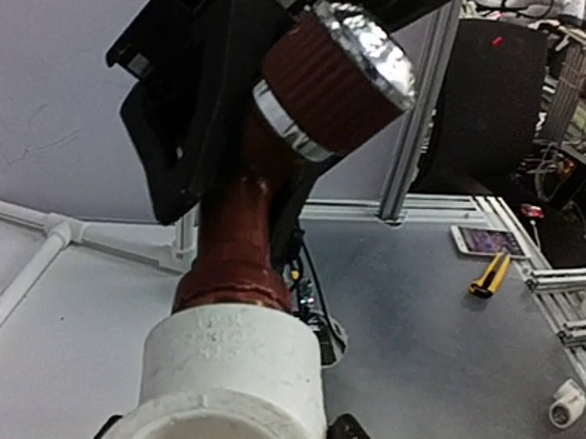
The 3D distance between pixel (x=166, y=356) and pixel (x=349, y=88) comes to 2.8 inches.
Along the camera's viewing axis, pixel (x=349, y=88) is 4.4 inches out.
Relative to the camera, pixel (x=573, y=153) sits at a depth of 56.8 inches.
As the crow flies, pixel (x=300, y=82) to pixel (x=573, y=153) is 63.4 inches.
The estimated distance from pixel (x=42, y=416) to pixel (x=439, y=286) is 23.1 inches.
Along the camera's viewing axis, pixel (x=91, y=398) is 20.6 inches out.
